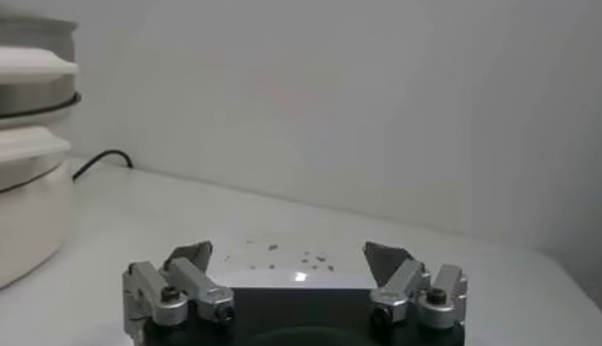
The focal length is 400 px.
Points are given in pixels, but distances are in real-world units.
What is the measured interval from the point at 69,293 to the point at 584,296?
51.7 cm

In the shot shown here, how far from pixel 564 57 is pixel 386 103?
206 mm

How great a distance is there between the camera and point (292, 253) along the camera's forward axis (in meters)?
0.46

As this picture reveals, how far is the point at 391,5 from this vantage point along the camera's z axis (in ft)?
1.66

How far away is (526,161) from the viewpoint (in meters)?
0.52

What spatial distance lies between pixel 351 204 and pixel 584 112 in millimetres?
303

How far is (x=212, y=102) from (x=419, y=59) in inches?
11.61

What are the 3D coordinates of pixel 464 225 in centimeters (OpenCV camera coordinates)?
(21.9, 7.0, 56.3)

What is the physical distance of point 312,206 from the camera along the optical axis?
0.59 metres

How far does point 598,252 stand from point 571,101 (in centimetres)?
19.7

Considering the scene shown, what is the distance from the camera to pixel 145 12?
1.882ft

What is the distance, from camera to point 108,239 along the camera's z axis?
424 millimetres

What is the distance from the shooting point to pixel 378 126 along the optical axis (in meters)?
0.55

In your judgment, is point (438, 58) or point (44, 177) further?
point (438, 58)

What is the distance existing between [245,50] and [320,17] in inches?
4.49

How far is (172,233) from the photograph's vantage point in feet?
1.50

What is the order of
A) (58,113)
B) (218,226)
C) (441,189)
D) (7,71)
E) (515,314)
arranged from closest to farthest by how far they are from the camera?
1. (7,71)
2. (58,113)
3. (515,314)
4. (218,226)
5. (441,189)

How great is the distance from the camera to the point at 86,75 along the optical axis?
620mm

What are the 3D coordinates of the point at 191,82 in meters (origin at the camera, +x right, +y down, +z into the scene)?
(-0.164, -0.135, 0.588)

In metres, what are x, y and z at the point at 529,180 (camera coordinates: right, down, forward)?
(0.288, 0.009, 0.531)

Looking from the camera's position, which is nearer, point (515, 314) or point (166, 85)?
point (515, 314)

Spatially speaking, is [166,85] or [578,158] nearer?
[578,158]

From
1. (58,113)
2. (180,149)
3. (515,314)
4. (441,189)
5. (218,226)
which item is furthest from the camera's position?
(180,149)
